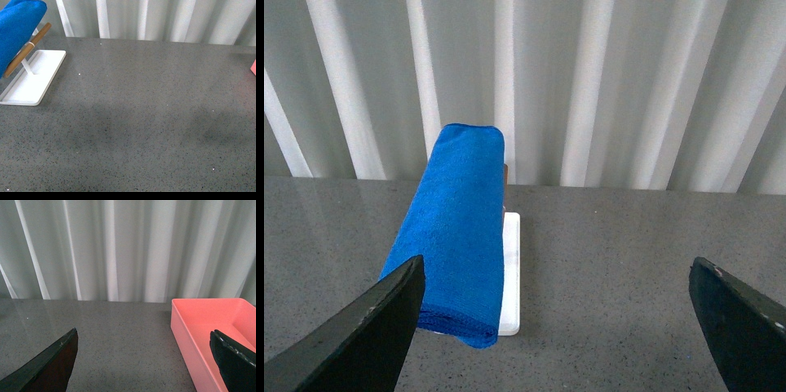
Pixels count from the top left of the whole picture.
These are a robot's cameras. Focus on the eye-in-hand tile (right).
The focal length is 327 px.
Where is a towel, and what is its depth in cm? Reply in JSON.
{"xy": [455, 228], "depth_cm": 31.2}
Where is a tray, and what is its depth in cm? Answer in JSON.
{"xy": [511, 279], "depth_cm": 46.5}
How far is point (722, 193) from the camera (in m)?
0.72
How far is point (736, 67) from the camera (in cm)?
59.2
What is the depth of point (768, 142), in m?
0.68
